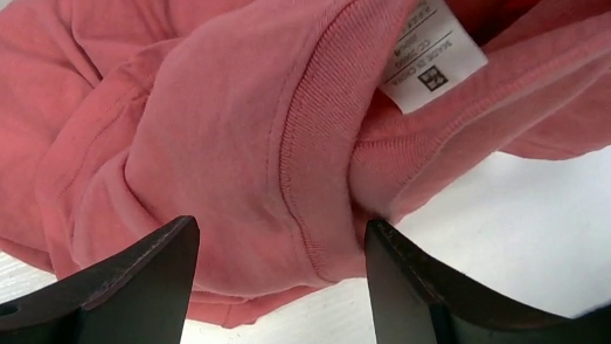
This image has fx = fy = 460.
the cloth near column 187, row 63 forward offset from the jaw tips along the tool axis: 5 centimeters
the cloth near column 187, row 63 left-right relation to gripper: left
